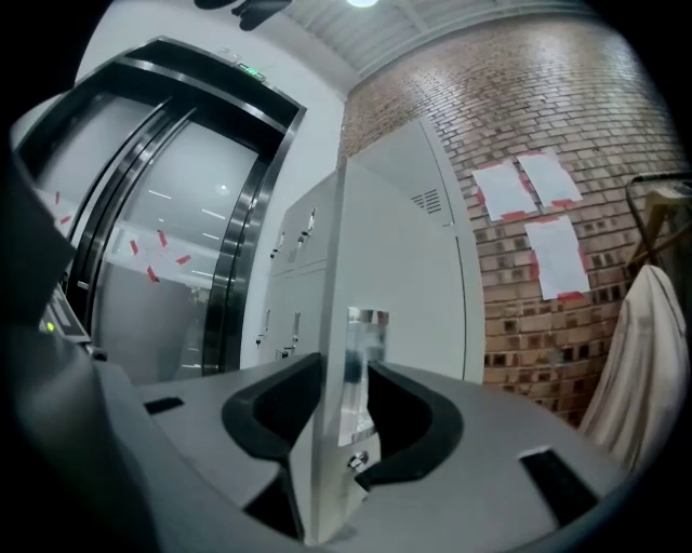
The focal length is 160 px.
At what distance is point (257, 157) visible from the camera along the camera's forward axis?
1.11m

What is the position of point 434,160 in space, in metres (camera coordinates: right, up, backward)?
(0.224, 0.292, -0.338)

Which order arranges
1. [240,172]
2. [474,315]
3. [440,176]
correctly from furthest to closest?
[240,172]
[440,176]
[474,315]

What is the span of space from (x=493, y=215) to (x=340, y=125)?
2432 mm

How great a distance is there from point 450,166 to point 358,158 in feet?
1.27

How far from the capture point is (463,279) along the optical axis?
24.6 cm

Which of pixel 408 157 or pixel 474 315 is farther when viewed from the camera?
pixel 408 157

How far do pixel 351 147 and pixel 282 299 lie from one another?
1.72 metres

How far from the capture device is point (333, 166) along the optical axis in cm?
153.9

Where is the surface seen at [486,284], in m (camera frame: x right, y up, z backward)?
(0.543, -0.040, -0.522)

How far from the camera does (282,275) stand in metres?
0.74

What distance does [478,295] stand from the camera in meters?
0.22

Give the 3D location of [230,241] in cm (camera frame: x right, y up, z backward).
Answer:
(-74.7, 21.3, -91.6)

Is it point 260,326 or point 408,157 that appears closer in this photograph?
point 408,157

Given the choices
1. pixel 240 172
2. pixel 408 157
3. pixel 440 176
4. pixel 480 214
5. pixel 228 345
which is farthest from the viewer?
pixel 240 172

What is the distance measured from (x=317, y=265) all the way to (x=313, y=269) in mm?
25

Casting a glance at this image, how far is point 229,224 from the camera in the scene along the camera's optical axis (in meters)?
0.92

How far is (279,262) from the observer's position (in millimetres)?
802

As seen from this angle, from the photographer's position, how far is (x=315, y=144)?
4.587 ft

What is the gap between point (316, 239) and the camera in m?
0.61

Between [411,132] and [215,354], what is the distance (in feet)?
4.52

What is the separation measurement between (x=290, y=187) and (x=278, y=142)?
536 millimetres

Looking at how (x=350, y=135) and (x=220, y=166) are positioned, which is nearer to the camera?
(x=220, y=166)
